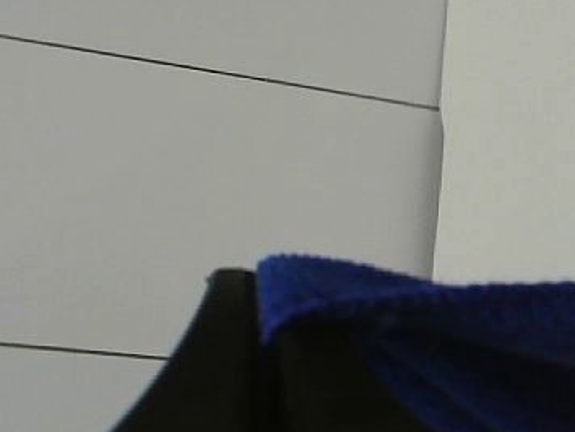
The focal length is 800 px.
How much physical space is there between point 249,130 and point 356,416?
3.461ft

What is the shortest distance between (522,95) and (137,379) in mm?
603

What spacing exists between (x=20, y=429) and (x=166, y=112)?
1.424ft

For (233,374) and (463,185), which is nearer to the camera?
(233,374)

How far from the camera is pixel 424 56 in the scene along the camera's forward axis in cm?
121.9

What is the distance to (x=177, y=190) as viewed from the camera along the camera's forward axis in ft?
3.572

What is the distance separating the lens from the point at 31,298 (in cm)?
101.7

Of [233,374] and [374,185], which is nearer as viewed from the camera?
[233,374]

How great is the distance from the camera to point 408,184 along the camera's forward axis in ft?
3.947

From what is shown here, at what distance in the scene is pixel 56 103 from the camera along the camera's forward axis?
104.0 centimetres

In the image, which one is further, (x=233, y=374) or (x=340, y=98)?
(x=340, y=98)

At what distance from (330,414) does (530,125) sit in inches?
38.19

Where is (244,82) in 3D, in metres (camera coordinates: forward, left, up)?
(1.122, 0.061, 0.190)

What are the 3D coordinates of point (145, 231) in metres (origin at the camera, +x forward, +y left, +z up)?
(1.071, 0.189, -0.020)

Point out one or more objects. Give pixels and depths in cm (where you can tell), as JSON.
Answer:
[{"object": "towel", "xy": [551, 379]}, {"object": "white panelled wall", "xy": [65, 86], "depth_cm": 104.5}]

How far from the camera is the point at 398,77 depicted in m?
1.205

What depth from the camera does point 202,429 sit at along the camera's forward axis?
0.079 m

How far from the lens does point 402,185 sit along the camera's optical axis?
3.932ft
